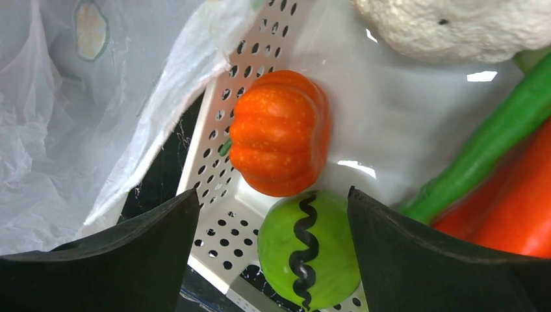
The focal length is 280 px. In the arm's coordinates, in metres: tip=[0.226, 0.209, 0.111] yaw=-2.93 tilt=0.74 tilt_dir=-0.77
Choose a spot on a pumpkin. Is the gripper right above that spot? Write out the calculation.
Pumpkin: at (279, 133)
Going straight down, the gripper lands at: (290, 180)
Error right in the picture ≈ -0.004 m
Error up in the picture ≈ 0.028 m
Picture right, in the arm's axes = (cos(yaw), sin(yaw)) = (cos(-2.93), sin(-2.93)) = (-0.978, -0.210)
Picture up, in the arm's axes = (-sin(yaw), cos(yaw)) = (0.210, -0.978)
Move = error right × picture right + error up × picture up = -0.004 × (-0.978, -0.210) + 0.028 × (0.210, -0.978) = (0.010, -0.027) m
Goal = tip + move = (0.226, 0.209) + (0.010, -0.027) = (0.236, 0.182) m
Distance to move = √(0.010² + (-0.027)²) = 0.029 m
Lined up (within 0.02 m)? 0.029 ≥ 0.02, so no
